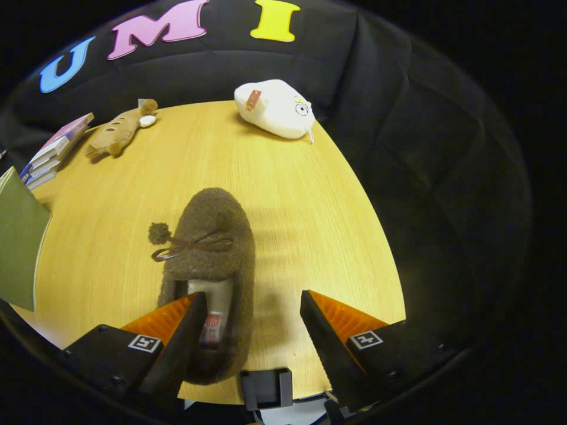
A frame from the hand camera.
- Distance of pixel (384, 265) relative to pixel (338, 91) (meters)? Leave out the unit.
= 0.866
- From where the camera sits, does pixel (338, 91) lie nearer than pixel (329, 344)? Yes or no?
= No.
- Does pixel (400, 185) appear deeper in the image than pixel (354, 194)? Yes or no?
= Yes.
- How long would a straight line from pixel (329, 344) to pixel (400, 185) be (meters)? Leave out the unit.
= 0.752
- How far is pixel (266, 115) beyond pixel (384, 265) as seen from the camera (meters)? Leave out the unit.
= 0.090
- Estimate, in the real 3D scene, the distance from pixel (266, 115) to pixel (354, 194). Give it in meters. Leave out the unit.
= 0.233
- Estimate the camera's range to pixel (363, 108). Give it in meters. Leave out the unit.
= 0.652
